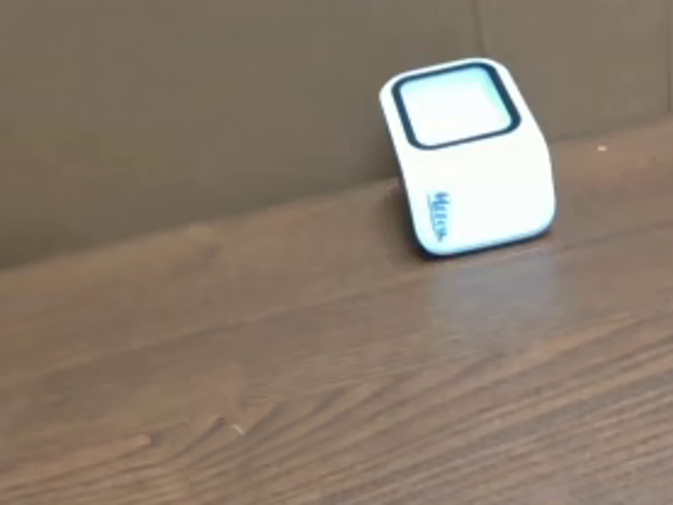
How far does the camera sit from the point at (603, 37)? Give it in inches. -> About 23.7 inches.
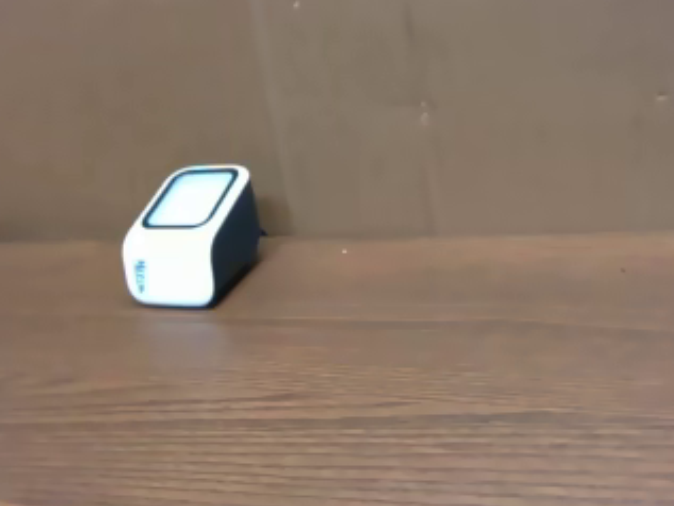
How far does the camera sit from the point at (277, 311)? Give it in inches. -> About 22.0 inches.
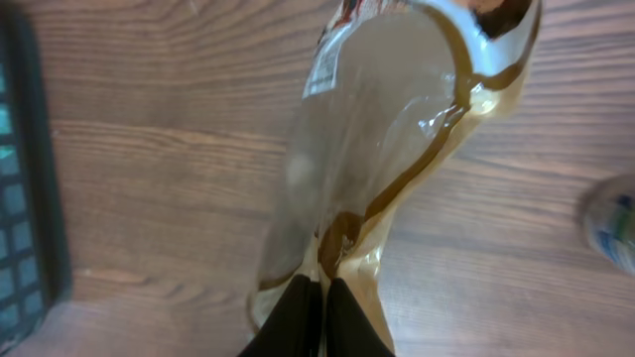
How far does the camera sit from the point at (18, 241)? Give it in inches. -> About 11.6 inches.
